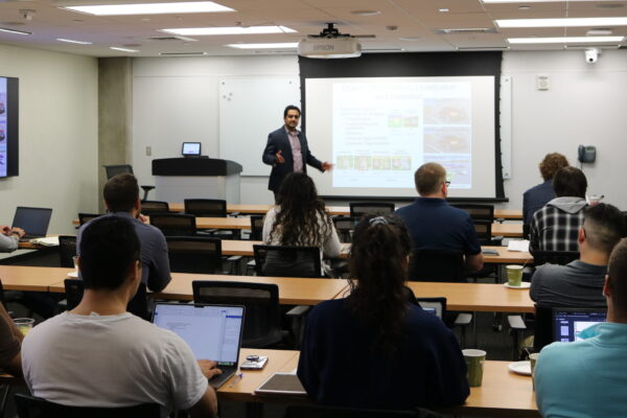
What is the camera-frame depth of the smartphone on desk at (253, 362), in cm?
360.4
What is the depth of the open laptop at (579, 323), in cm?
336.1
